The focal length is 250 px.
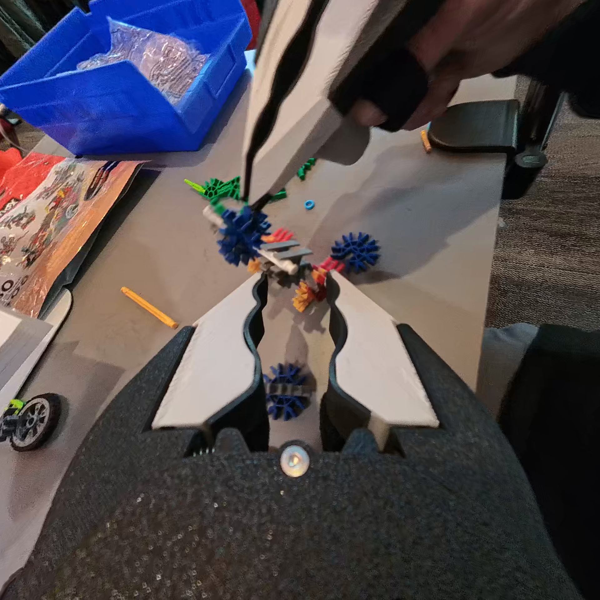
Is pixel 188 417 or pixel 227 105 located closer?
pixel 188 417

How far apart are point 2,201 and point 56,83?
0.859 ft

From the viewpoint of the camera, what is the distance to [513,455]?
56 mm

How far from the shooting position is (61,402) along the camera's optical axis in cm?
22.8

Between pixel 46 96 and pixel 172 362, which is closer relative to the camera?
pixel 172 362

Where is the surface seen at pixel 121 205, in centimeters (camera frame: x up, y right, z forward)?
(12.3, -23.2, 32.8)

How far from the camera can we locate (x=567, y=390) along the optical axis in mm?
187

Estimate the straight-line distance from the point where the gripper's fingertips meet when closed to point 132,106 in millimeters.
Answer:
311

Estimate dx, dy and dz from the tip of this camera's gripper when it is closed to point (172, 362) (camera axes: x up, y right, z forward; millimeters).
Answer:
(-35, -40, -73)

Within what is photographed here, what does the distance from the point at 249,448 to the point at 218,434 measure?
121mm

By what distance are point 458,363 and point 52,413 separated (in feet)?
1.062

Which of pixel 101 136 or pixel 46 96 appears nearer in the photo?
pixel 46 96

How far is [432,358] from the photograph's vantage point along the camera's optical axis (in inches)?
3.13

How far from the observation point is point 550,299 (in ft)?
2.611

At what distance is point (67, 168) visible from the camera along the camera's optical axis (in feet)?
1.273

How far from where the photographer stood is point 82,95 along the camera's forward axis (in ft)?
0.952

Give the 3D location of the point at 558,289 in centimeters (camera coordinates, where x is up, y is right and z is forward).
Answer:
(3.3, 82.2, 80.1)

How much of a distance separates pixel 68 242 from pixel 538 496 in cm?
47.5

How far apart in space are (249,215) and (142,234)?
8.50 inches

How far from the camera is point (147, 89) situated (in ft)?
0.850

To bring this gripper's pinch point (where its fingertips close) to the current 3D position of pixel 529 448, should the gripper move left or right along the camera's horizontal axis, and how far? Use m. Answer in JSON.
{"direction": "right", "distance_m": 0.168}

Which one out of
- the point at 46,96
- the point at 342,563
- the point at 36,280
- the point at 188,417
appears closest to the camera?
the point at 342,563

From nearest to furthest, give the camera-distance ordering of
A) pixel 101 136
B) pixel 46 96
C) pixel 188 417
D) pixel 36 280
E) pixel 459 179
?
pixel 188 417, pixel 459 179, pixel 36 280, pixel 46 96, pixel 101 136

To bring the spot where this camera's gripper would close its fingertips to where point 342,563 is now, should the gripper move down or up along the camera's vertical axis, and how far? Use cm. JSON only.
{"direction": "down", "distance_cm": 5.6}

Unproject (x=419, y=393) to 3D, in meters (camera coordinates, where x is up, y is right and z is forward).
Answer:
(-0.026, 0.033, 0.069)

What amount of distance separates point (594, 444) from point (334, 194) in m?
0.250

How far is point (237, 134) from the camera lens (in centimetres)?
32.3
